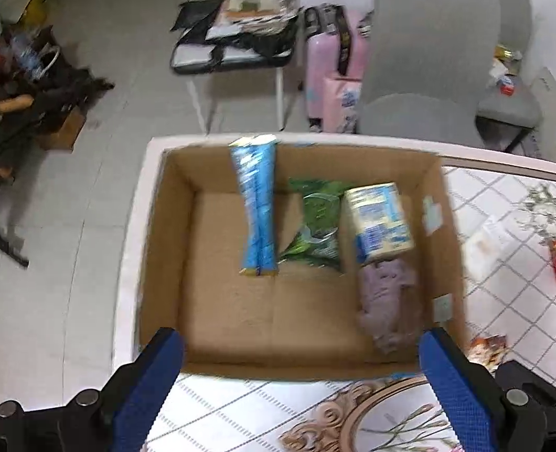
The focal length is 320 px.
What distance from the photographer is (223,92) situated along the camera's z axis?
1451 millimetres

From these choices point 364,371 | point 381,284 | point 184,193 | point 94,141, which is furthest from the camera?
point 94,141

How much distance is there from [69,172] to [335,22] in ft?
4.49

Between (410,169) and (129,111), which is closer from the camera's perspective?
(410,169)

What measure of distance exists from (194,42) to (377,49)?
0.65 meters

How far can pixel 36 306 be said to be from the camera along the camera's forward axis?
1119 millimetres

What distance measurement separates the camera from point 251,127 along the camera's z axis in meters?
1.36

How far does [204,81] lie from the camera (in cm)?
149.0

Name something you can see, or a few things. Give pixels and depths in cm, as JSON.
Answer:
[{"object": "green wipes pack", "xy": [316, 224], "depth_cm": 38.0}, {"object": "open cardboard box", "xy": [164, 249], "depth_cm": 35.6}, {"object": "long blue pack", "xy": [258, 207], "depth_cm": 36.0}, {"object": "pink suitcase", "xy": [334, 60], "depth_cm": 95.7}, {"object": "crumpled purple cloth", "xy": [386, 302], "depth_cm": 34.1}, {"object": "yellow-and-blue tissue pack", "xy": [378, 217], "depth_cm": 37.5}]

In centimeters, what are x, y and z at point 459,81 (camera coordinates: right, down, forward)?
(52.2, -43.1, 76.5)

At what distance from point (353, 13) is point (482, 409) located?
1.24 m

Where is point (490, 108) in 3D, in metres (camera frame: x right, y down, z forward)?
(0.708, -0.407, 0.865)

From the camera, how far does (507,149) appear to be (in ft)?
3.57

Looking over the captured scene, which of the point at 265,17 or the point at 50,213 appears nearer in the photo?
the point at 265,17

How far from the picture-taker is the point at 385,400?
13.58 inches

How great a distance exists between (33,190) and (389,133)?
5.517ft

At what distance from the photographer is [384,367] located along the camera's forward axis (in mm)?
315

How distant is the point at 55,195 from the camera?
1311 mm
